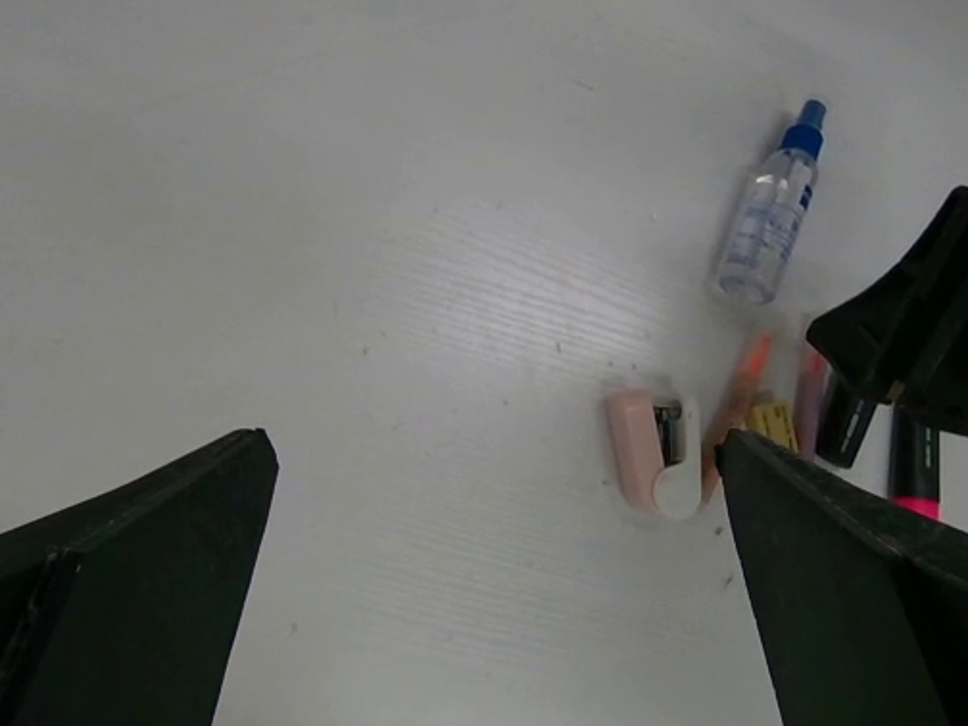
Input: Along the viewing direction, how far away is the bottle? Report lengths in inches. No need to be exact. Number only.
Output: 16
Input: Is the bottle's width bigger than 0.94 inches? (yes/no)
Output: yes
